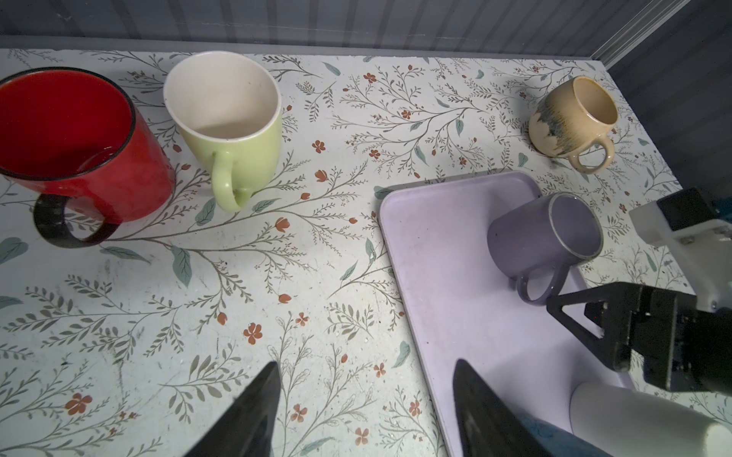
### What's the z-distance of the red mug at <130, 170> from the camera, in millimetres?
194 mm

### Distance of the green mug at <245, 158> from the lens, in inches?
8.2 in

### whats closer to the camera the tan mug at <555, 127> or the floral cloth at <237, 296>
the floral cloth

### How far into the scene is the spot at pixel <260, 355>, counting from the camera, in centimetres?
23.9 cm

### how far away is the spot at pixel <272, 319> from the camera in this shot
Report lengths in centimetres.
25.1 cm

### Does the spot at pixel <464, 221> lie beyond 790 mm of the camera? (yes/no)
no

